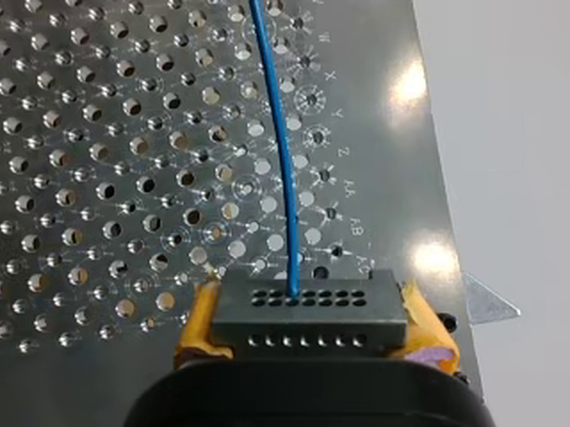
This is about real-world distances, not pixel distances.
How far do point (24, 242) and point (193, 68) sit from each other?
0.122 metres

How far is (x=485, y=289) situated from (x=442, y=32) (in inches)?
5.65

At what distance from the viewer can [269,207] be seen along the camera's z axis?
0.903ft

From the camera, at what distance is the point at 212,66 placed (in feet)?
0.917

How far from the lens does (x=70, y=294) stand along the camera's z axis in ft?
0.887

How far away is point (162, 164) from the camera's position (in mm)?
277

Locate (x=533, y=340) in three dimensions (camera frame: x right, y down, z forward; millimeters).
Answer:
(137, 70, 292)

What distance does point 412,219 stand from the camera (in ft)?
0.908

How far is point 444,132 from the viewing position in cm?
29.8

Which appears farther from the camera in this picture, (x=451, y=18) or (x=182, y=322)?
(x=451, y=18)

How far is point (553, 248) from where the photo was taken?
0.296 metres

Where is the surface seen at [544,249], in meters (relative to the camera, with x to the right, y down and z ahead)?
(0.144, 0.020, 0.296)

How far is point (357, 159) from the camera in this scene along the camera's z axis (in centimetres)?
27.8

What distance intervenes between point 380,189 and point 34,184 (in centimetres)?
17.5

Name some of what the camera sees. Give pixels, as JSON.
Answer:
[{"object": "blue cable", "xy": [282, 152]}, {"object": "black perforated connector", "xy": [310, 306]}]

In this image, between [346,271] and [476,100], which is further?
[476,100]

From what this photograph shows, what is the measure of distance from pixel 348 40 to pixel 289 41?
1.21 inches
